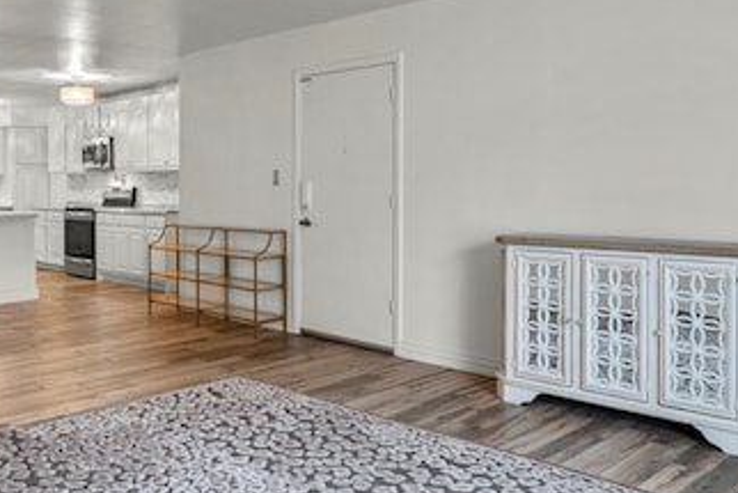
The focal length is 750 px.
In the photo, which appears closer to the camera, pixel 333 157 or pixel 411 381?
pixel 411 381

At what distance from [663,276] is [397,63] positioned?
2.27m

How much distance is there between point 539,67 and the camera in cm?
450

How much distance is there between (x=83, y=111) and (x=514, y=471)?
820 cm

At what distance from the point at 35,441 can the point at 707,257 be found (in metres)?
3.18

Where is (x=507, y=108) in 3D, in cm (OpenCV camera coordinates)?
(82, -84, 465)

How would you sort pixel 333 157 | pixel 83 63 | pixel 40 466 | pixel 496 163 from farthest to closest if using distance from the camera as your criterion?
pixel 83 63 → pixel 333 157 → pixel 496 163 → pixel 40 466

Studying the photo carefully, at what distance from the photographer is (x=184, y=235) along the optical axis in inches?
273

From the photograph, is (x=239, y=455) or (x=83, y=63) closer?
(x=239, y=455)

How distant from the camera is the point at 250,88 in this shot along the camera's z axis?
613cm

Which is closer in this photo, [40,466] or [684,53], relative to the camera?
[40,466]

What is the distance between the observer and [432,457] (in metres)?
3.38

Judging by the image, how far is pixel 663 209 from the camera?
4106mm

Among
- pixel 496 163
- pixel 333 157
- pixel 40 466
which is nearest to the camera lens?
pixel 40 466

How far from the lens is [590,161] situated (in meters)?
4.34

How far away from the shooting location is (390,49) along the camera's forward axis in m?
5.14

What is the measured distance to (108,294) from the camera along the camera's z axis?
7889 millimetres

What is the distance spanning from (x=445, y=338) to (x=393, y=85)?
174 centimetres

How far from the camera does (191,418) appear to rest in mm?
3766

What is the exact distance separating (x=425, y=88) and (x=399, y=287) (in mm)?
1367

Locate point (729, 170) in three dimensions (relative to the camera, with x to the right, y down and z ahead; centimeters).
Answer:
(173, -38, 389)

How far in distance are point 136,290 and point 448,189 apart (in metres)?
4.66

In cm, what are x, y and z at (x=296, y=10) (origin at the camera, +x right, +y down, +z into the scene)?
(-51, -164, 509)
